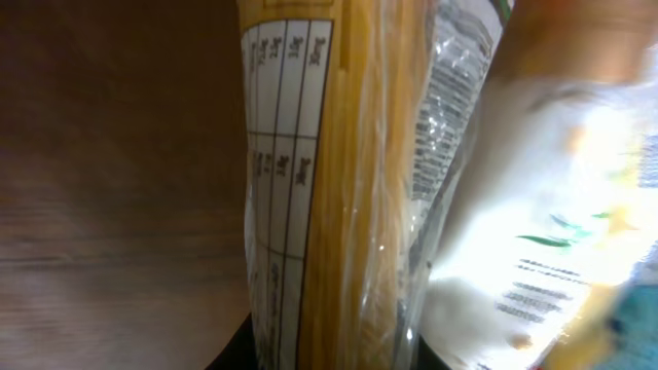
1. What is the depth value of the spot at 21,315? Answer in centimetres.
about 13.9 centimetres
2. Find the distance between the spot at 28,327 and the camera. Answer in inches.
about 5.6 inches
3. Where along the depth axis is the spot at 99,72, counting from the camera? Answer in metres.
about 0.121 metres
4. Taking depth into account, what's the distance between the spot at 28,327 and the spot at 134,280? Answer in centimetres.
about 4.8 centimetres
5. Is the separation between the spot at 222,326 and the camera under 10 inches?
yep
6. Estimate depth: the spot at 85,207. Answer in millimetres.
about 133 millimetres
